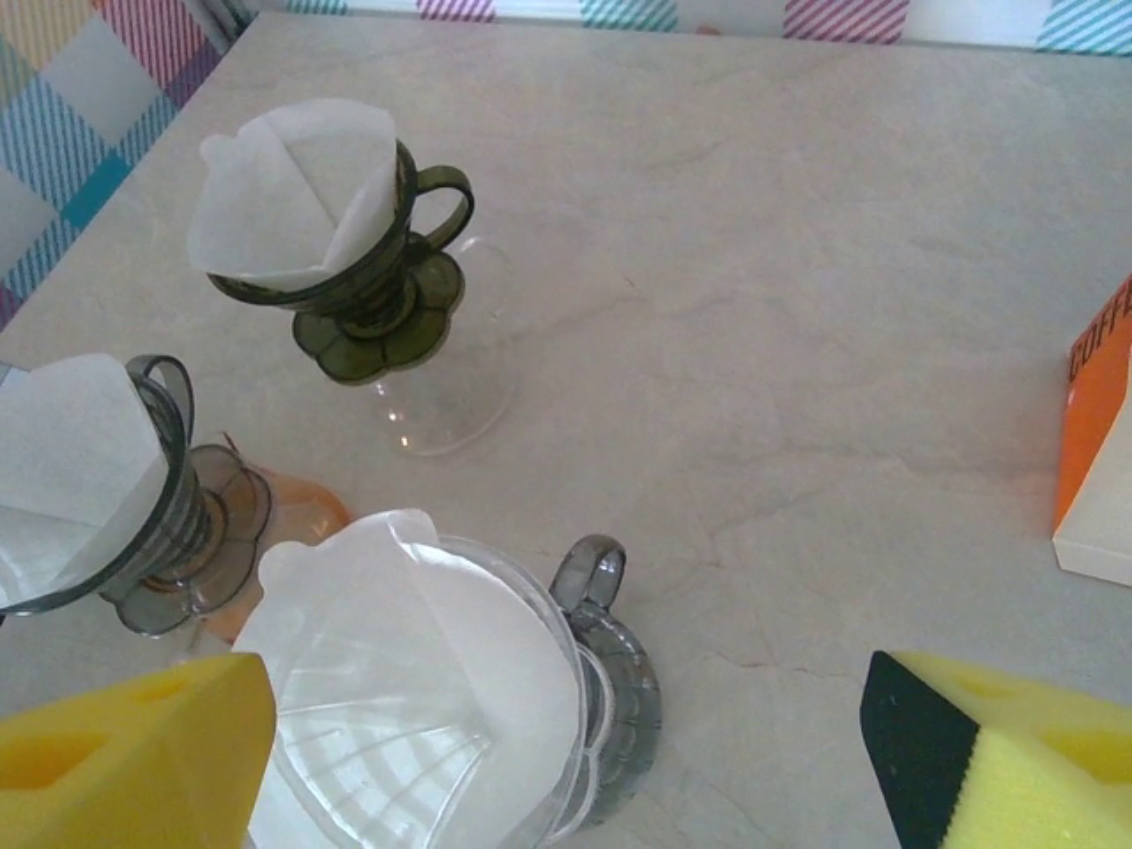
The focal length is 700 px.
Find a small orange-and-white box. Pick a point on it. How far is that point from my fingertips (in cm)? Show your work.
Where the fingertips would meet: at (568, 689), depth ≈ 9.3 cm
Small orange-and-white box: at (1097, 443), depth ≈ 30.3 cm
Forward = object depth - fingertip depth = 30.3 - 9.3 = 21.0 cm
Right of the fingertips ≈ 23.6 cm
Down from the fingertips ≈ -2.8 cm
Distance = √(forward² + right² + down²) = √(21.0² + 23.6² + (-2.8)²) = 31.7 cm
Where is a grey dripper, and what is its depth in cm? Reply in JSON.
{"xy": [168, 513], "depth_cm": 27.1}
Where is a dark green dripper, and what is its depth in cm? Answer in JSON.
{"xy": [372, 283], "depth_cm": 31.5}
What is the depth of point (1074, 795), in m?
0.06
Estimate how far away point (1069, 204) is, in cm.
42.4
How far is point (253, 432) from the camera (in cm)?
48.3
